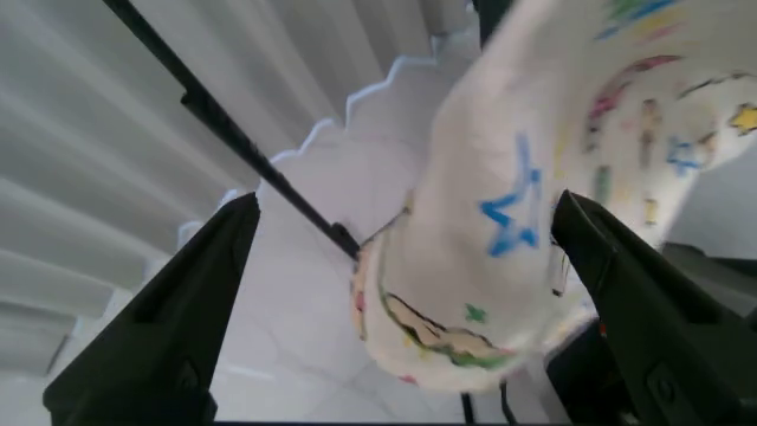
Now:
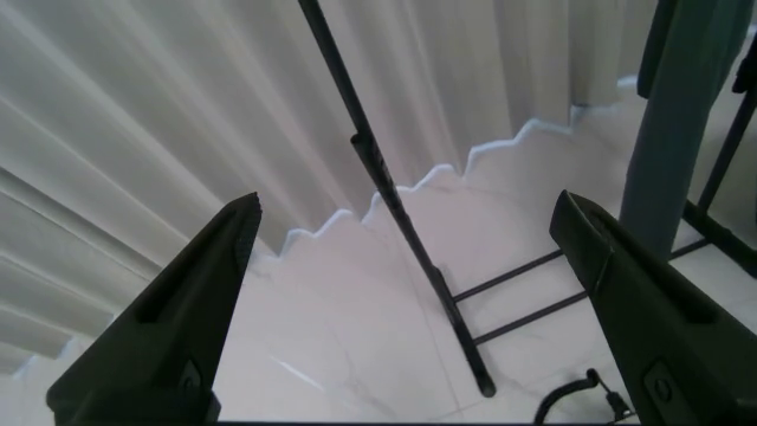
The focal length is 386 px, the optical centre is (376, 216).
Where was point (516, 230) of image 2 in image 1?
[405, 167]
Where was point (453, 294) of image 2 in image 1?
[360, 243]
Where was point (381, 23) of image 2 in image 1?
out of view
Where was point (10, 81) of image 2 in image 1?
out of view
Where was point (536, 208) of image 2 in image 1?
[419, 143]
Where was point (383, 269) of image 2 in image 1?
[288, 239]
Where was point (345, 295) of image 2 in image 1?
[256, 275]
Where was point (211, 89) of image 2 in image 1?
[19, 85]
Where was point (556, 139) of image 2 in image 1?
[424, 72]
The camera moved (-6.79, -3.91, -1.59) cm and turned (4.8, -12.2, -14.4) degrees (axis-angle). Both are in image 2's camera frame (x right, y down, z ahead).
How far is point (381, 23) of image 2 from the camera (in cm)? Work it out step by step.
In image 1: out of view, so can't triangulate
Depth: about 106.1 cm
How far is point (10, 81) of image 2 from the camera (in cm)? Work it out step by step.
In image 1: out of view, so can't triangulate
Depth: about 88.8 cm
